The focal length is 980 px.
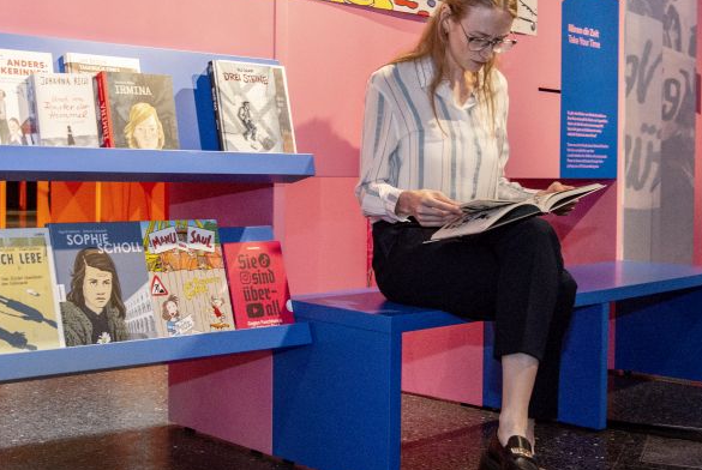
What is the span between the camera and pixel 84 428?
286 centimetres

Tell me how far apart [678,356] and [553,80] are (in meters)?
1.17

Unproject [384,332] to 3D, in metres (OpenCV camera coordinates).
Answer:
(0.07, 0.22, 2.22)

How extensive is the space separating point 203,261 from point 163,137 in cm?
34

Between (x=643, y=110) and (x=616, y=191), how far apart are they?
1.45ft

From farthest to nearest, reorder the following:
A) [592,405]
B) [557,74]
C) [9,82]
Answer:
1. [557,74]
2. [592,405]
3. [9,82]

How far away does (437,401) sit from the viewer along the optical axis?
3.39 m

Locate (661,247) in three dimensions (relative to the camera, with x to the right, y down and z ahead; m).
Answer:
(1.37, 0.05, 4.42)

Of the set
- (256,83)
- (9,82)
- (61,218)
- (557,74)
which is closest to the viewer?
(9,82)

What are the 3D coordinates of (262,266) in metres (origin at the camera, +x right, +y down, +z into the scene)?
(-0.23, 0.08, 2.48)

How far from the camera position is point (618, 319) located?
4.03m

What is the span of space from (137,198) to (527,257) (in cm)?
347

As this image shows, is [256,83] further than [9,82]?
Yes

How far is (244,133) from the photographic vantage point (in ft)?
7.89

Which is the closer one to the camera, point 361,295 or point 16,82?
point 16,82

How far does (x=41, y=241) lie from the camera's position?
212 centimetres

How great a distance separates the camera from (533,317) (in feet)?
7.32

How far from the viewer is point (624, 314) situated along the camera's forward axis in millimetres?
4004

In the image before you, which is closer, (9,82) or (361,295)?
(9,82)

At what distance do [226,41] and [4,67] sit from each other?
30.2 inches

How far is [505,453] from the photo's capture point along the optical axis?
2253 mm

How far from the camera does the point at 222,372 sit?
273cm

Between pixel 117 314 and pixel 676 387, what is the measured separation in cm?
239
